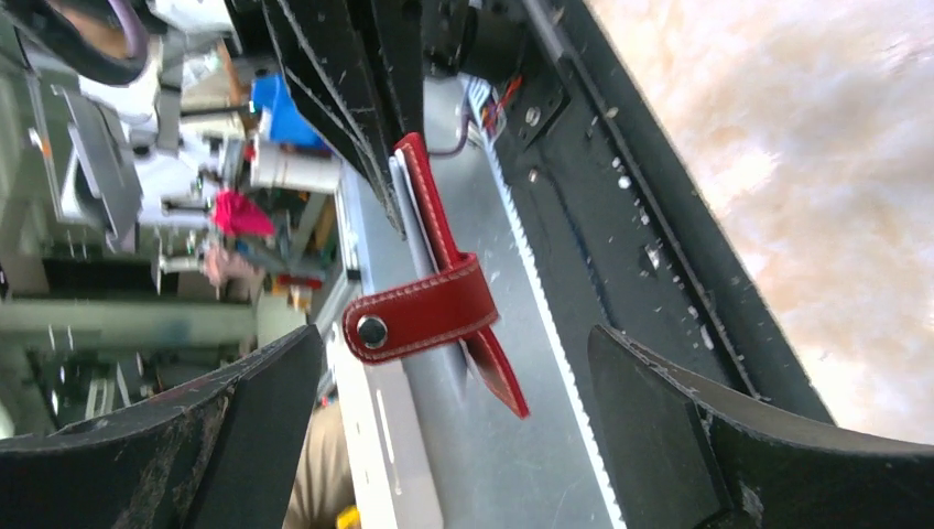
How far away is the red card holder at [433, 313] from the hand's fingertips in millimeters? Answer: approx. 13 millimeters
